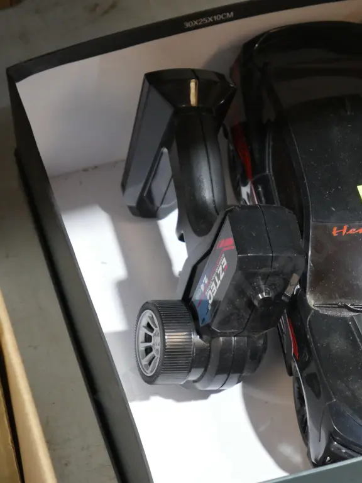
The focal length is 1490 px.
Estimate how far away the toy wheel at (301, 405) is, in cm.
83.9
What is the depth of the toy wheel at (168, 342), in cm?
85.3
